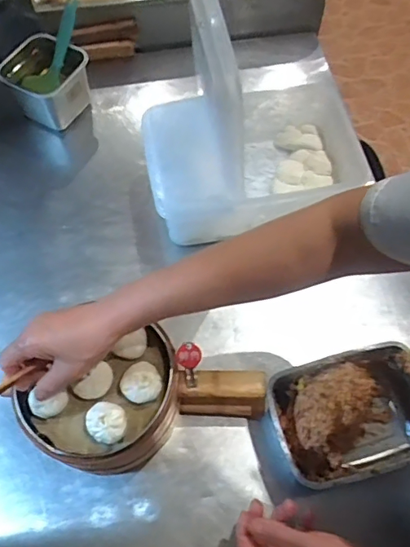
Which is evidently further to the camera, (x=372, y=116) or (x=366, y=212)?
(x=372, y=116)

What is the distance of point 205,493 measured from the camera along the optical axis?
0.61 metres

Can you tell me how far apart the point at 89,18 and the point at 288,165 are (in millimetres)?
443

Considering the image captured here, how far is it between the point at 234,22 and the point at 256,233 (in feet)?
2.10

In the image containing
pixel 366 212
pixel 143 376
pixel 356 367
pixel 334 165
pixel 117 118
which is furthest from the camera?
pixel 117 118

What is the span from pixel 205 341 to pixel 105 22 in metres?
0.59

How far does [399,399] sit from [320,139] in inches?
15.70

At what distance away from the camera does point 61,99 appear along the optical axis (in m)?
0.79

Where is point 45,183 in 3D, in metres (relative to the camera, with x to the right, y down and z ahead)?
(-0.257, -0.144, 0.808)

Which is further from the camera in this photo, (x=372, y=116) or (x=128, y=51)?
(x=372, y=116)

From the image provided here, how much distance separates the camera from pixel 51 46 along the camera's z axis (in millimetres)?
821

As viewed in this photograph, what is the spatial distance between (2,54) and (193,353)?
66.4cm

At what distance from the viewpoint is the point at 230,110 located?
519mm

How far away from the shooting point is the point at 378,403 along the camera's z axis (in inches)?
25.13

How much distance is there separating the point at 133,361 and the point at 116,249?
8.86 inches

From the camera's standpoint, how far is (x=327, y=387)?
23.00 inches

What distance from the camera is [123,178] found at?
81.1 centimetres

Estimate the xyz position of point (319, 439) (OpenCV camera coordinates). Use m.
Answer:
(0.126, 0.182, 0.560)

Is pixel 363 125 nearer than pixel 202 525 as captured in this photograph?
No

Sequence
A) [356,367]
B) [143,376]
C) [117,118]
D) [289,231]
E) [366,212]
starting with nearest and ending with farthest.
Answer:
[366,212], [289,231], [143,376], [356,367], [117,118]

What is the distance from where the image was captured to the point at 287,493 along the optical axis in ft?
2.09

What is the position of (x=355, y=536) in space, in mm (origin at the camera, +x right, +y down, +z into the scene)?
(176, 307, 598)

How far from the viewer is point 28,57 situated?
2.717 ft
